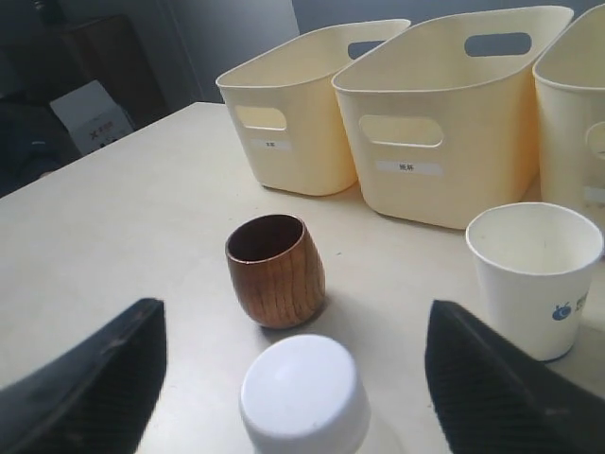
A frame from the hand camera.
distance camera point (433, 248)
[A] 21.3 centimeters
[B] 86.6 centimeters
[C] 42.9 centimeters
C
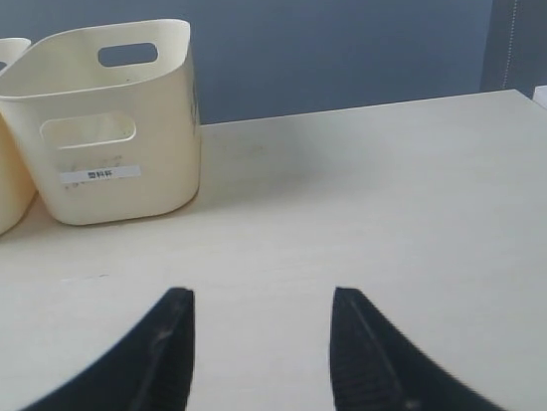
distance camera point (521, 158)
[A] 90.8 centimeters
[B] 51.7 centimeters
B
